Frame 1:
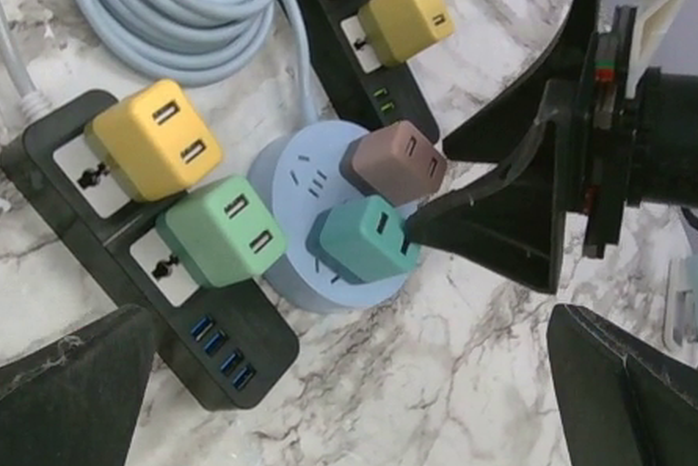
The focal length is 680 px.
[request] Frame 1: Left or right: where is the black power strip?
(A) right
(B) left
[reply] B
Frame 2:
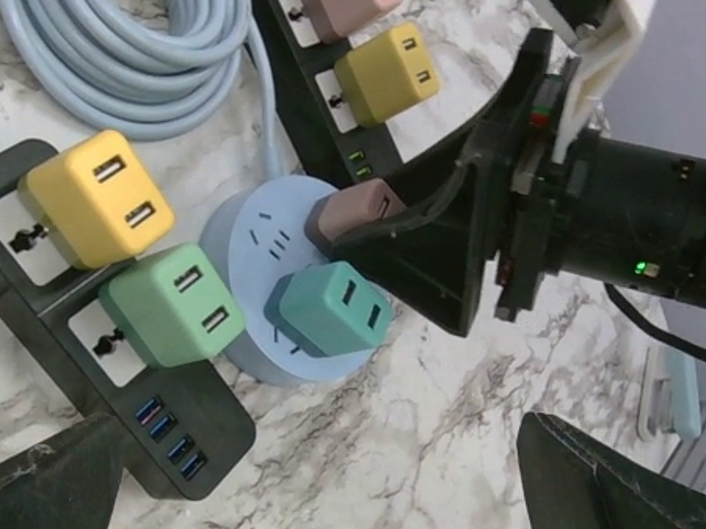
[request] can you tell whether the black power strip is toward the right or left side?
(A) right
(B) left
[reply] B
